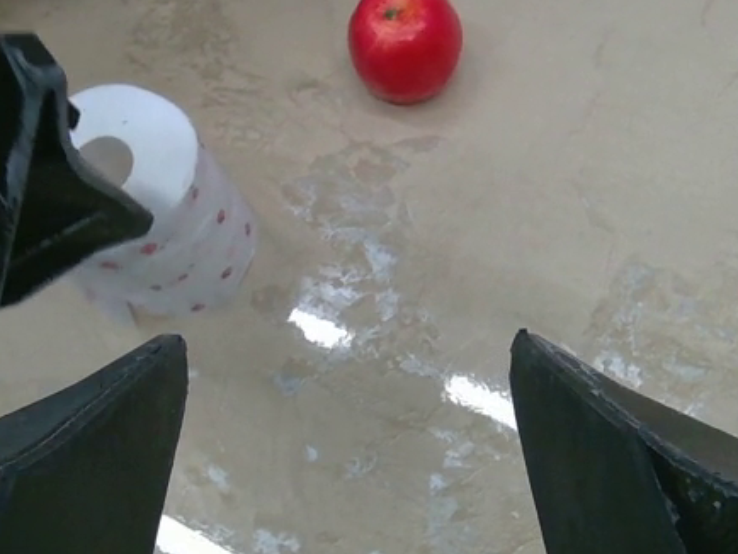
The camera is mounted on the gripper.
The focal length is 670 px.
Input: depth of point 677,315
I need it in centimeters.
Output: 40.5
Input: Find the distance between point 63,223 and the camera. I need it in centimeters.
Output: 24.1
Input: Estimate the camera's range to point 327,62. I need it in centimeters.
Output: 50.4
